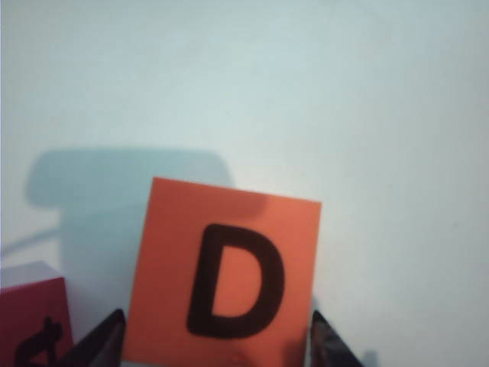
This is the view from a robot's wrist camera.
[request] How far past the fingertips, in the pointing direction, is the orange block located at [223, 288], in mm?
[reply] 5 millimeters.
